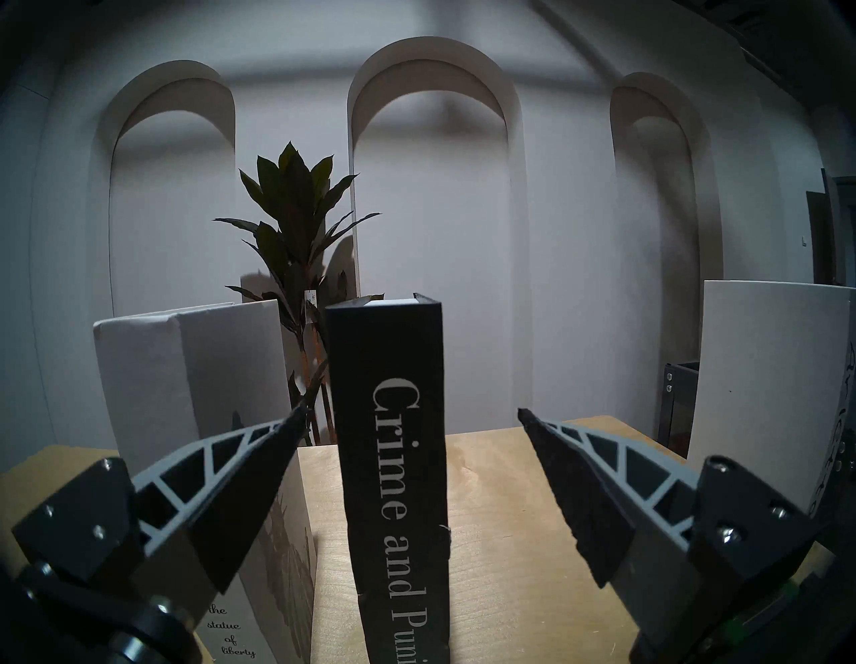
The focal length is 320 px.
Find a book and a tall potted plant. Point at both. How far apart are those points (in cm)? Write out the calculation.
Book: at (385, 349), depth ~ 10.8 cm
Tall potted plant: at (295, 194), depth ~ 104.5 cm
Difference across the image ~ 60.8 cm
Depth difference = 104.5 - 10.8 = 93.7 cm
Straight-line distance = sqrt(difference across the image**2 + depth difference**2) = sqrt(60.8**2 + 93.7**2) = 111.7 cm
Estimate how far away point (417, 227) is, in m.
1.59
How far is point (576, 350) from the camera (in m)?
1.56
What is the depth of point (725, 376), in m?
0.28
